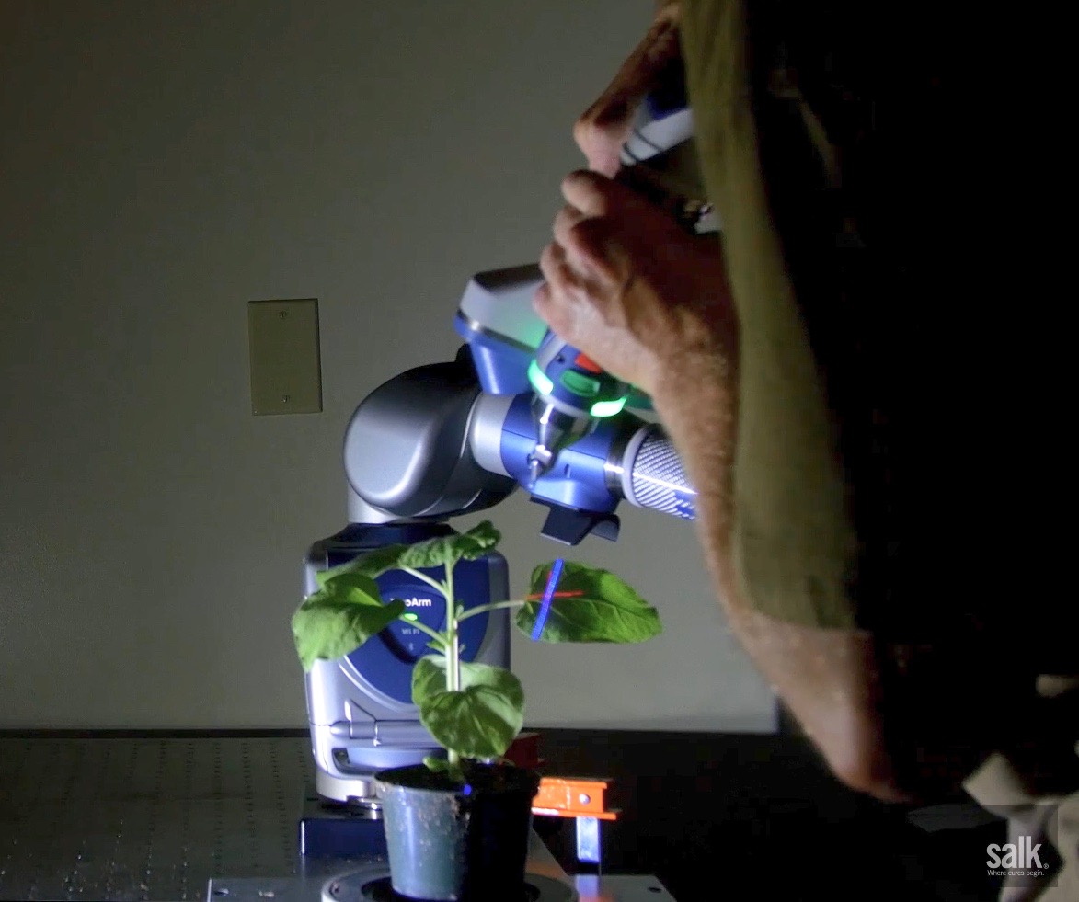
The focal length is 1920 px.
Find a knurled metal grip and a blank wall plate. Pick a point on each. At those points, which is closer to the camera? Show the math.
Knurled metal grip: at (656, 474), depth ≈ 112.6 cm
Blank wall plate: at (285, 356), depth ≈ 200.4 cm
Compare the depths: 112.6 < 200.4
Closer: knurled metal grip
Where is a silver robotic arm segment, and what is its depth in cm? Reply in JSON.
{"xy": [419, 447], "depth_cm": 125.9}
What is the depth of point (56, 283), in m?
1.979
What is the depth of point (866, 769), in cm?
81.1
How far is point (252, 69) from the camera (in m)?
2.011
